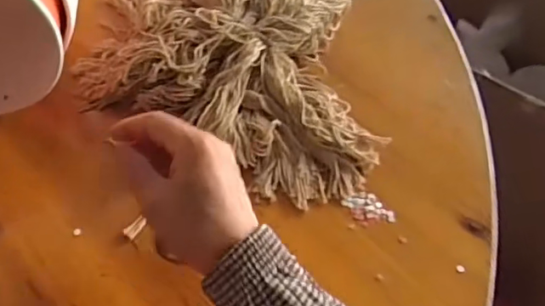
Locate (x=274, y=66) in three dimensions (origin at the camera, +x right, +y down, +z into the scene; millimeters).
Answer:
(1, -80, 486)

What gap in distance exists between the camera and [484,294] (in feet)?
1.377

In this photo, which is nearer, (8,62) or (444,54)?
(8,62)

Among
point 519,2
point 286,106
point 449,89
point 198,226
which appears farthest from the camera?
point 519,2

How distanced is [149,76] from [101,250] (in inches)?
6.22

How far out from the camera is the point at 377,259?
425mm

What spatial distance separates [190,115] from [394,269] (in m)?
0.204

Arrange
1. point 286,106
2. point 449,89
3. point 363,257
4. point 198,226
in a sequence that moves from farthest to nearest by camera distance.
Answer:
point 449,89
point 286,106
point 363,257
point 198,226

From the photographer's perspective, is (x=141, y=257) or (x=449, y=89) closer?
(x=141, y=257)

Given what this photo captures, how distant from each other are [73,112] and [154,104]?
7.4 cm

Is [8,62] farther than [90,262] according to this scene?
Yes

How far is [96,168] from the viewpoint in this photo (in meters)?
0.429

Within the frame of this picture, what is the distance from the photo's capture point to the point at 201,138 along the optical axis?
32.3 centimetres

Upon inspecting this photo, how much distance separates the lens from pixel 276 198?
0.439 m

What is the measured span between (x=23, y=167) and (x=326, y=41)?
32.0 centimetres

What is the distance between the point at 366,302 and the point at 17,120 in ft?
1.079

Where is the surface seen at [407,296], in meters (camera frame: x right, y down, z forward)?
(0.098, 0.104, 0.411)

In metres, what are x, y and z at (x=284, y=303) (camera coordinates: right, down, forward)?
(0.006, 0.082, 0.301)

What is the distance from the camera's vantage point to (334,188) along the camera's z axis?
0.451m

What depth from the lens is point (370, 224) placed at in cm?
43.7

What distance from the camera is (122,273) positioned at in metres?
0.384

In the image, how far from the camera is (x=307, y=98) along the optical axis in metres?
0.482

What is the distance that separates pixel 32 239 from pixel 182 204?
15.0 cm
